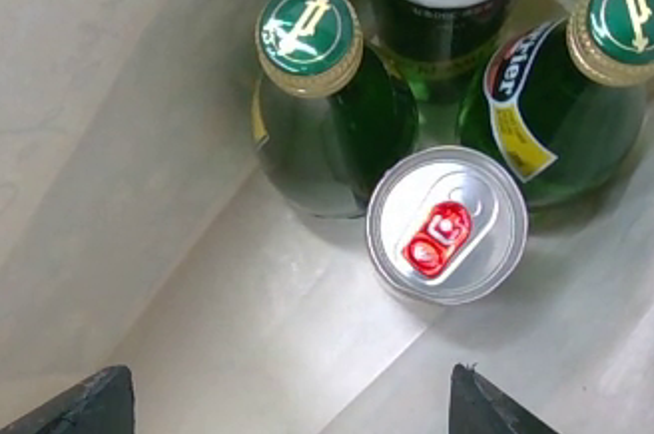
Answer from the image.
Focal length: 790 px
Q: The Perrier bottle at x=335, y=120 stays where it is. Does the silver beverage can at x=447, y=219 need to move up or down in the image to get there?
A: Up
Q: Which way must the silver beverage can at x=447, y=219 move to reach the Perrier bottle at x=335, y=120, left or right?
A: Left
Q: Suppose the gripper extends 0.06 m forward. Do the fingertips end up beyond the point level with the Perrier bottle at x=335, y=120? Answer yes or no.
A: No
